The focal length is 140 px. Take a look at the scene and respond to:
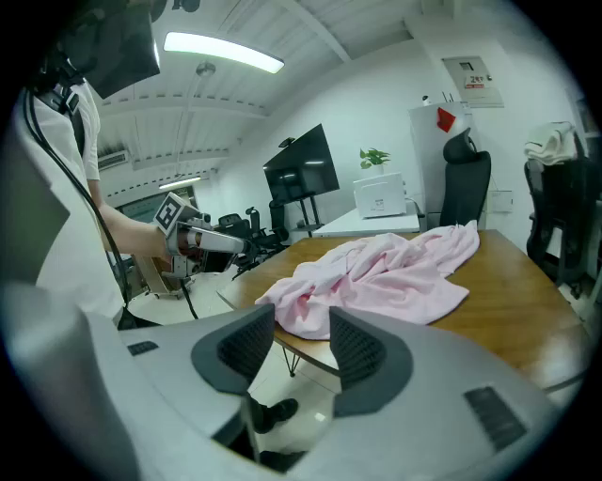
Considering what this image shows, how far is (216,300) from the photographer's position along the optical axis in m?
1.80

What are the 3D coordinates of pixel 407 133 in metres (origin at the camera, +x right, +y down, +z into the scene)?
(1.136, -1.123, 1.106)

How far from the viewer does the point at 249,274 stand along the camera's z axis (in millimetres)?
583

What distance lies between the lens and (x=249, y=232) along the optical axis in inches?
77.48

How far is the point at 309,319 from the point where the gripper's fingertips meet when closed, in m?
0.18

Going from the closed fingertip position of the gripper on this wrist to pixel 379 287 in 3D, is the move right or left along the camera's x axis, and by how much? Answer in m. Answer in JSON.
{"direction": "right", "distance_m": 0.171}

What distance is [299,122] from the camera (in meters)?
1.85

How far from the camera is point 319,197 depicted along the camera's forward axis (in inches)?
83.53

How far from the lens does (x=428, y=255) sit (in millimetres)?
288

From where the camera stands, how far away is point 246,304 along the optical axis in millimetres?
383

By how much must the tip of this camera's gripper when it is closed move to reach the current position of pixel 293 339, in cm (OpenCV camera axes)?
(-0.9, 14.1, 12.9)

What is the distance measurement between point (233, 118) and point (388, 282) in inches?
132.30

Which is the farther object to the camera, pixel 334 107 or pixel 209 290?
pixel 209 290

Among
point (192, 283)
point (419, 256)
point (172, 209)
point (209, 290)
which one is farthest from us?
point (192, 283)

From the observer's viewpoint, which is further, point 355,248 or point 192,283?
point 192,283

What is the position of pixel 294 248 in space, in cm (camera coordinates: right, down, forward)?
(-4.0, 5.9, 78.1)

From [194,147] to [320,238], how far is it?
3786 mm

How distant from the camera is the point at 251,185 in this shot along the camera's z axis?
3.11 metres

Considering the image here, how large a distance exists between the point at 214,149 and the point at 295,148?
2928mm

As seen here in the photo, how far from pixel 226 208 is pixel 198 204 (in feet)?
3.24

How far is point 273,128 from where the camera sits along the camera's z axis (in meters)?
2.18

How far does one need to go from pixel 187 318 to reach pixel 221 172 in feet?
13.58

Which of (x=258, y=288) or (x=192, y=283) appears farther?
(x=192, y=283)

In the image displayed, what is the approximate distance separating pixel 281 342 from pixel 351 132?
2078 mm

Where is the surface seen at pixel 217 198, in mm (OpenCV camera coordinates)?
(-2979, -1390, 4483)

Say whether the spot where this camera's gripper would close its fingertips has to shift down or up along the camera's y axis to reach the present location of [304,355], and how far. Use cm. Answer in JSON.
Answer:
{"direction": "down", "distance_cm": 15.4}

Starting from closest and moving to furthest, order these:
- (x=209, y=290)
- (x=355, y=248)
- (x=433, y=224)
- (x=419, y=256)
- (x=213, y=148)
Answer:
1. (x=419, y=256)
2. (x=355, y=248)
3. (x=433, y=224)
4. (x=209, y=290)
5. (x=213, y=148)
